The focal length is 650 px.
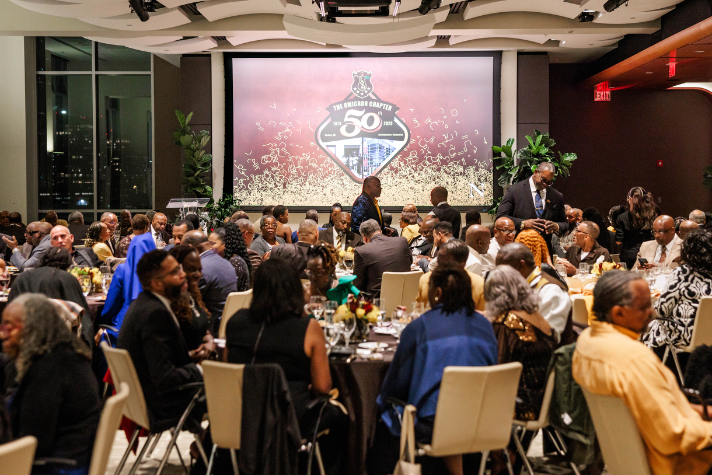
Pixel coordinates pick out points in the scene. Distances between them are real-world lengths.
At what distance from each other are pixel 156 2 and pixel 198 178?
344cm

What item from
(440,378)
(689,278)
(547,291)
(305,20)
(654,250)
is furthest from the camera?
(305,20)

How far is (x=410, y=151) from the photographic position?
12063 mm

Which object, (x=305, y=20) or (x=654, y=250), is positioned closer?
(x=654, y=250)

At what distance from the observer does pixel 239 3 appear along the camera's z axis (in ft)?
29.6

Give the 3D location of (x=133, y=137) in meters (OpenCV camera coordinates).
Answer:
(-4.76, -2.14, 13.89)

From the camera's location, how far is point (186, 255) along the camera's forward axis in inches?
154

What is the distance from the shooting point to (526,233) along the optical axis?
507 cm

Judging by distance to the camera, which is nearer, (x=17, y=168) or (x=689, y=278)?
(x=689, y=278)

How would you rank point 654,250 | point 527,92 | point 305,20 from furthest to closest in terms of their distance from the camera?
1. point 527,92
2. point 305,20
3. point 654,250

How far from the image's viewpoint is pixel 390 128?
12.0 m

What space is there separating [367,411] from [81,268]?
3.33m

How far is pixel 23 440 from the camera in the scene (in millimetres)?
1972

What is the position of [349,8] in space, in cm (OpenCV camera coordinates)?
(-7, -259, 733)

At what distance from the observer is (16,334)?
2.37 m

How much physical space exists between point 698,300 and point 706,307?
0.09 metres

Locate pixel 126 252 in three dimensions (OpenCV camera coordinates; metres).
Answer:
(-2.66, 0.18, 7.56)

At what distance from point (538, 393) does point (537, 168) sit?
3.66 meters

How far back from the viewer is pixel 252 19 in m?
9.90

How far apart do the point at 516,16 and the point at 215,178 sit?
6.04 metres

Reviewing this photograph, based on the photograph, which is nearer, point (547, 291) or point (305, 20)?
point (547, 291)

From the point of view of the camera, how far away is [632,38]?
407 inches

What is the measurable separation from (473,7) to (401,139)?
334cm
